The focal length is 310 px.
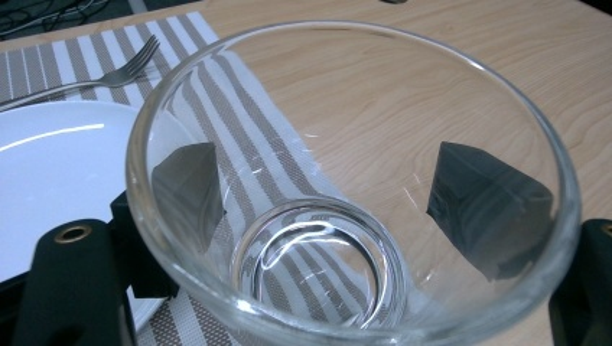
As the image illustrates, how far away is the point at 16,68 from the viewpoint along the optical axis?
287 mm

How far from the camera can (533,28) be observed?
0.397 metres

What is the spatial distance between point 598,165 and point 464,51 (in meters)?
0.174

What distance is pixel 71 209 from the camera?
0.208 m

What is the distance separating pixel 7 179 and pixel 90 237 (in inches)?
8.66

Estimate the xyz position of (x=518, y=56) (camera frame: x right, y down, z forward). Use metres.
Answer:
(0.244, -0.134, 0.356)

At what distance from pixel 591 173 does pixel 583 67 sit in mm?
172

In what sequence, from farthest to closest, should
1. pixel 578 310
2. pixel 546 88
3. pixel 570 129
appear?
pixel 546 88 > pixel 570 129 > pixel 578 310

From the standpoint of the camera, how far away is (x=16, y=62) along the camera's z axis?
11.47 inches

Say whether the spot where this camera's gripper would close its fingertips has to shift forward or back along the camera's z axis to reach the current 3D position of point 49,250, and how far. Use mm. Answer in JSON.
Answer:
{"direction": "back", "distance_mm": 45}

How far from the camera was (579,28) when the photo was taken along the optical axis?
1.333ft

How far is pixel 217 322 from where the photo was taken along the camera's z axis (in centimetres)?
17.5

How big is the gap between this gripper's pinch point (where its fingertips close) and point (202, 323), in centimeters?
12.7

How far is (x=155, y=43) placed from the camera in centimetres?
29.8

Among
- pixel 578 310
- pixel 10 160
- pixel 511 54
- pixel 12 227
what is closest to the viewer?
pixel 578 310

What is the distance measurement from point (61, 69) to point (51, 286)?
0.322 meters

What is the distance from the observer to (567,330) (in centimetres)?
6.6

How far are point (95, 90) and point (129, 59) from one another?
5.0cm

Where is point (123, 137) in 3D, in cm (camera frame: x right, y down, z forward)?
(-14.1, -2.8, 24.1)

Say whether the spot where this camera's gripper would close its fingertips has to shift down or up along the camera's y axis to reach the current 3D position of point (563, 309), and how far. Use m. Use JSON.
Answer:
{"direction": "down", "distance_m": 0.034}

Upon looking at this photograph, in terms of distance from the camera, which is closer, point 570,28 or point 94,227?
point 94,227

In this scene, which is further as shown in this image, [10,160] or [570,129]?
[570,129]

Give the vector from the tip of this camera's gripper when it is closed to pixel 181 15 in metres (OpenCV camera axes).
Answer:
(-0.149, -0.179, 0.253)

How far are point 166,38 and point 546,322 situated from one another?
0.402 m

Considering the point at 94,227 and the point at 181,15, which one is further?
the point at 181,15

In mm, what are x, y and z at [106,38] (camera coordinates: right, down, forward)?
(-209, -141, 324)

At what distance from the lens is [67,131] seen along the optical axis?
0.240 metres
